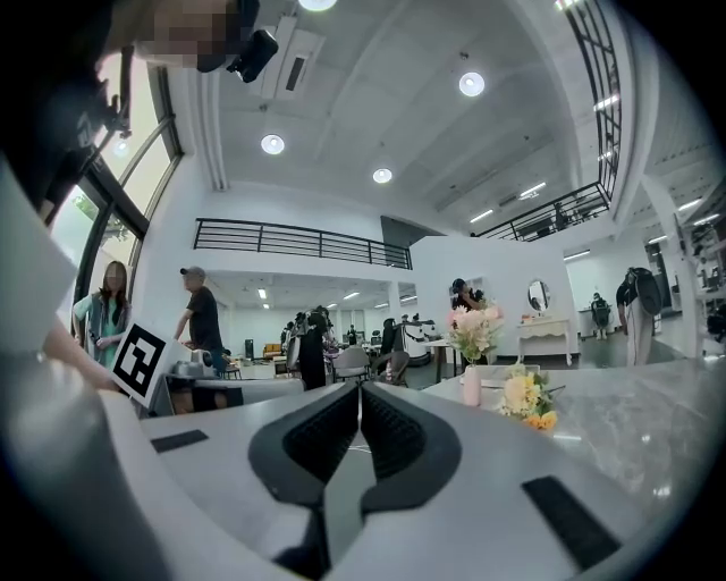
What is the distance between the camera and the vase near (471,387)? About 0.42 m
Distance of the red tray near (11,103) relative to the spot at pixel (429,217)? I can't see the red tray here.
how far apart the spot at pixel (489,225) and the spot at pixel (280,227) About 8.32 m
